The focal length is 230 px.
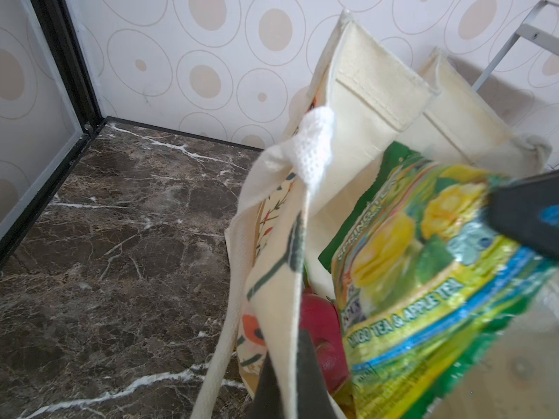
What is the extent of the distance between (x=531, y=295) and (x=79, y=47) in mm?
609

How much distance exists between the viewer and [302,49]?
1.406 ft

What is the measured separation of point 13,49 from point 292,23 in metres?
0.400

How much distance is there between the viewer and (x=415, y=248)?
11.7cm

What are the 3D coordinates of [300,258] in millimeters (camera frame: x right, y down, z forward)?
(6, 14, 70)

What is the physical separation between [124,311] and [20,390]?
0.093 meters

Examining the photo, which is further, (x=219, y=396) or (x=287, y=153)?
(x=219, y=396)

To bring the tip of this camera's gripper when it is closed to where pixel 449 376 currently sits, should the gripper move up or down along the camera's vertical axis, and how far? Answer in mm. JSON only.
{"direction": "down", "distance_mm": 18}

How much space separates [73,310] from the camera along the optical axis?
0.273 m

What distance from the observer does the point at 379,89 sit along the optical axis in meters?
0.143

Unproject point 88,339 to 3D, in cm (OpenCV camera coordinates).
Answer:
(-20.5, 13.1, 26.1)

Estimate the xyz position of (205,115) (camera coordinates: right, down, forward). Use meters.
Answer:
(-0.156, -0.187, 0.508)

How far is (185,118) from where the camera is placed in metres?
0.511

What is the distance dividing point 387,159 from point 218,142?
0.401m

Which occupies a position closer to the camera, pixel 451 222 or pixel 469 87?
pixel 451 222

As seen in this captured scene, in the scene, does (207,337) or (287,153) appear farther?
(207,337)

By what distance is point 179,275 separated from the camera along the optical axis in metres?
0.325

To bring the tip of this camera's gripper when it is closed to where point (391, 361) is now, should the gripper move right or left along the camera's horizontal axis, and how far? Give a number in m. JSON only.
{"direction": "right", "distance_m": 0.051}

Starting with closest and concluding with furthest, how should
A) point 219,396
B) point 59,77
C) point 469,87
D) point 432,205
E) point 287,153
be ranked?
point 287,153 → point 432,205 → point 469,87 → point 219,396 → point 59,77

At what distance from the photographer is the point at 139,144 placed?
449 millimetres

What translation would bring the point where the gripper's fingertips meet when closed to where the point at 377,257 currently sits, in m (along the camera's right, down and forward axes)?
(0.054, -0.025, 0.041)

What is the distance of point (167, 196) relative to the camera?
0.397 m

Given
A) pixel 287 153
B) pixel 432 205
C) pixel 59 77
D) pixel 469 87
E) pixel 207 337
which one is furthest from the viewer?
pixel 59 77

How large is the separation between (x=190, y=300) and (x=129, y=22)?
42.2cm

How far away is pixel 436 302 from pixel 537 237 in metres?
0.045

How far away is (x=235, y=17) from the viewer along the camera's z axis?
39.1cm

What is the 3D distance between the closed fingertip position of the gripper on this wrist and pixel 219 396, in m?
0.226
